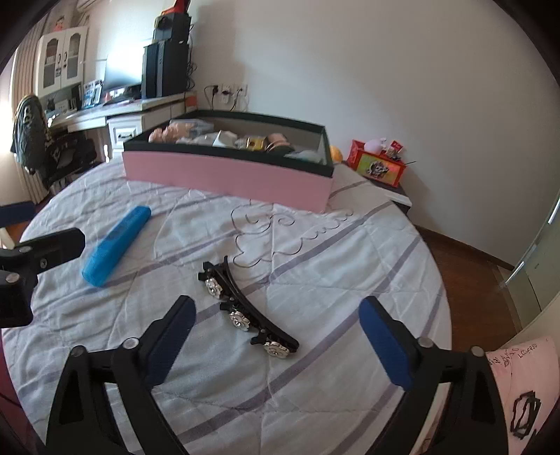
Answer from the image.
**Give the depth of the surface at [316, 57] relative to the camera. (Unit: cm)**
I'd say 91.9 centimetres.

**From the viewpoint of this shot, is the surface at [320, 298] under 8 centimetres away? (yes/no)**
No.

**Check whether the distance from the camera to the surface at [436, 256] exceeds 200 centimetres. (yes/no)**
No.

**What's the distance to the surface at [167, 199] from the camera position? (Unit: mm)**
It's 226 millimetres away.

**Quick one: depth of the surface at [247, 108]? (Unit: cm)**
I'd estimate 120.1 centimetres.

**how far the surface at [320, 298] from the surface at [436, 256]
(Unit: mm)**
Around 1772 millimetres.

